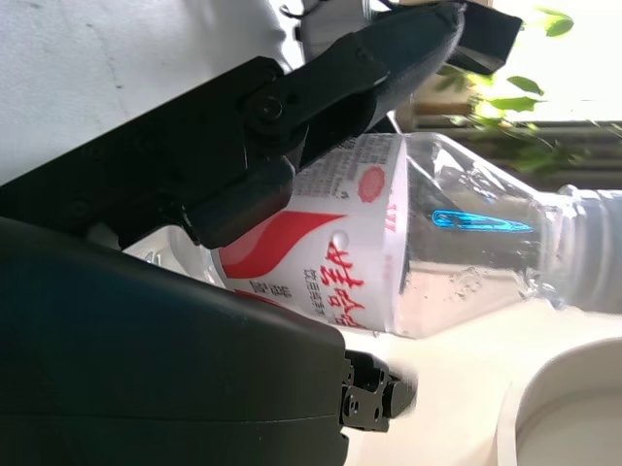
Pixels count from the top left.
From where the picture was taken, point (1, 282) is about 2in away.
